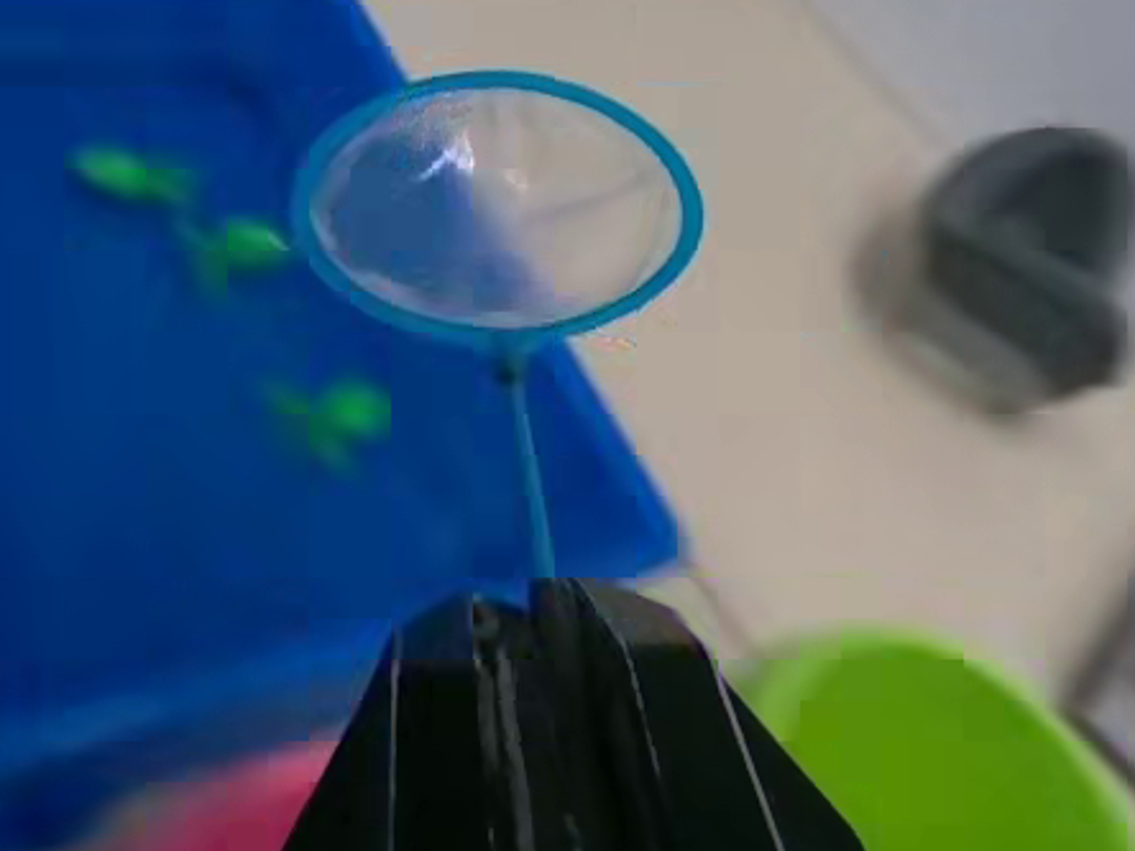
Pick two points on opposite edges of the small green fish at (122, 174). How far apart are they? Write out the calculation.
True size: about 3.9 cm
Edge pixels: (74, 160), (189, 194)
Apparent size = sqrt((189 - 74)^2 + (194 - 160)^2) = 120 px
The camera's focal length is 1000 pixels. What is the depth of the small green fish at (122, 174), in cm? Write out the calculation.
Depth = focal length * true size / apparent size = 1000 * 3.9 / 120 = 32.5 cm
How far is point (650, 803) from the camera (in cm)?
6.3
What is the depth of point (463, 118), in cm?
19.4
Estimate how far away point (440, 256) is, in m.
0.189
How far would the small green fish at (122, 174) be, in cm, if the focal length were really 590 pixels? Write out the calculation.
Depth = focal length * true size / apparent size = 590 * 3.9 / 120 = 19.2 cm
